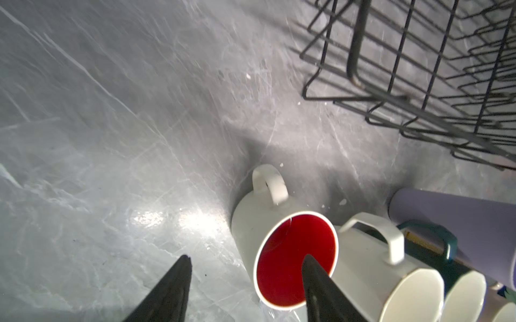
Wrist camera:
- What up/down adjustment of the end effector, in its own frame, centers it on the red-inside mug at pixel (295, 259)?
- down 0.085 m
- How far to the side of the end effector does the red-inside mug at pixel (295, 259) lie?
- right 0.049 m
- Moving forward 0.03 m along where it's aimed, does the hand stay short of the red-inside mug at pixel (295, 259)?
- yep
